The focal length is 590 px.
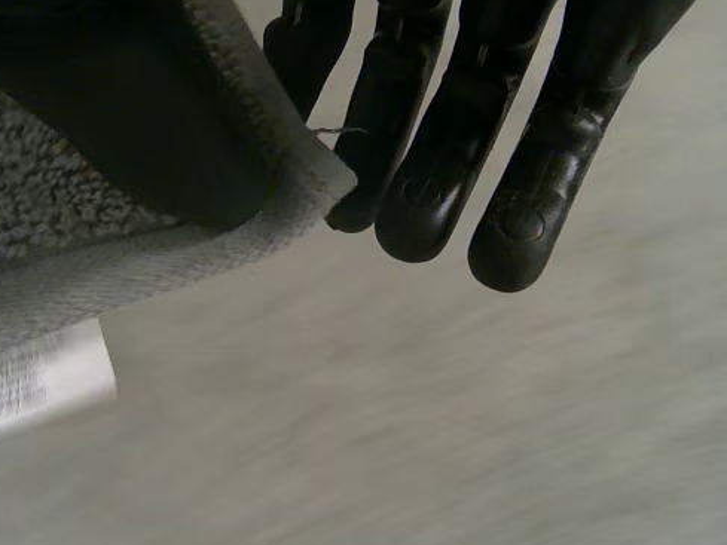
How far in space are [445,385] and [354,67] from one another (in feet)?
0.912

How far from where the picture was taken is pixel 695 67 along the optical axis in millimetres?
550

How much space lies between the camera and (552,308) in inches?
20.80

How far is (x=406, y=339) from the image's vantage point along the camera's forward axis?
50.1cm

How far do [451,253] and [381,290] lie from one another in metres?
0.068

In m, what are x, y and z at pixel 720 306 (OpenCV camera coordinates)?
(0.334, 0.032, 0.565)

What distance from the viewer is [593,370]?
540 millimetres

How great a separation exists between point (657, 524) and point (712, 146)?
1.172 feet

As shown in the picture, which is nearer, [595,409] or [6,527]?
[6,527]

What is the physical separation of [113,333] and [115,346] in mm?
11

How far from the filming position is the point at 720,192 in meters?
0.560

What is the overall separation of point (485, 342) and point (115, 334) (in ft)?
1.012

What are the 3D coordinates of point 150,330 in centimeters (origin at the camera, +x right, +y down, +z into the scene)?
(-16.9, 4.6, 45.6)

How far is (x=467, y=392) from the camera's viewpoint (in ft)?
1.689

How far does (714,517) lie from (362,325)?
0.395 m

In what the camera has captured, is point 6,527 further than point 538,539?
No

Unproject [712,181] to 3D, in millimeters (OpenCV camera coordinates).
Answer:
(323, -84, 558)

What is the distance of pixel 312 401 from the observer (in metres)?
0.486

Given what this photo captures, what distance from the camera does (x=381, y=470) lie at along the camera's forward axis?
0.502m

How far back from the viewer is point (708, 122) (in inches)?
21.83

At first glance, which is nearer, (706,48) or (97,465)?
(97,465)
